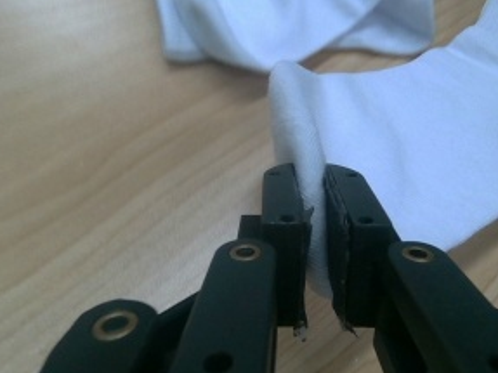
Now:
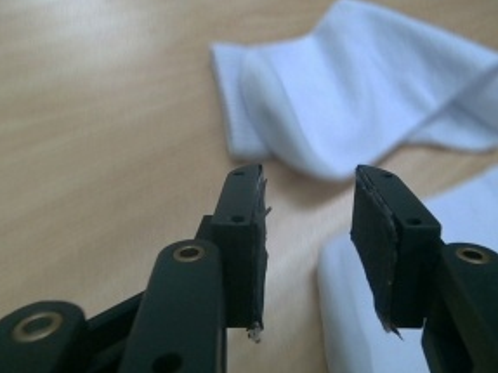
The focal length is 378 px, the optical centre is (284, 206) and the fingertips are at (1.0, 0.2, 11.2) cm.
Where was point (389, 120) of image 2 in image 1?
[319, 23]
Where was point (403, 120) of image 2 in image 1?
[333, 25]
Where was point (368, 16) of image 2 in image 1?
out of view
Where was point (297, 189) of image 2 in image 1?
[232, 87]
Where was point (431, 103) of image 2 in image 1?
[359, 8]
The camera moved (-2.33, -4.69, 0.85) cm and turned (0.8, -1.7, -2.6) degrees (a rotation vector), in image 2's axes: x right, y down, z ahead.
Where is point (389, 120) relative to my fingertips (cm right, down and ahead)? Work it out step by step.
Match in image 1: (319, 23)
Lens distortion: small
Corrected for the turn = (319, 23) rotated by (-0.8, 1.7, 2.6) degrees = (338, 31)
Shift in y = 31 - 120 = -89 px
Pixels from centre = 31 - 206 = -175 px
Depth = (focal length × move down - pixels from centre × move ahead) / shift = (378 × (-4.69) - (-175) × 0.85) / (-89) = (-1772.82 - (-148.75)) / (-89) = -1624.07 / (-89) = 18.2 cm
Right of the camera = (x - centre x) × depth / focal length = (389 - 284) × 18.2 / 378 = 5.1 cm
Down from the camera = (y - centre y) × depth / focal length = (120 - 206) × 18.2 / 378 = -4.1 cm
Offset = (right, down, depth) - fingertips = (5.1, -4.1, 18.2) - (1.0, 0.2, 11.2) = (4.1, -4.3, 7.0) cm
Between the fingers? no
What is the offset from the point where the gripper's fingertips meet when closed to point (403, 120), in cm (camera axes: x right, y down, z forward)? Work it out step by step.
Match in image 1: (333, 25)
Lens distortion: small
Corrected for the turn = (333, 25) rotated by (-0.8, 1.7, 2.6) degrees = (352, 33)
Shift in y = 33 - 120 = -87 px
Pixels from centre = 33 - 206 = -173 px
Depth = (focal length × move down - pixels from centre × move ahead) / shift = (378 × (-4.69) - (-173) × 0.85) / (-87) = (-1772.82 - (-147.05)) / (-87) = -1625.77 / (-87) = 18.7 cm
Right of the camera = (x - centre x) × depth / focal length = (403 - 284) × 18.7 / 378 = 5.9 cm
Down from the camera = (y - centre y) × depth / focal length = (120 - 206) × 18.7 / 378 = -4.3 cm
Offset = (right, down, depth) - fingertips = (5.9, -4.3, 18.7) - (1.0, 0.2, 11.2) = (4.9, -4.5, 7.5) cm
Between the fingers? no
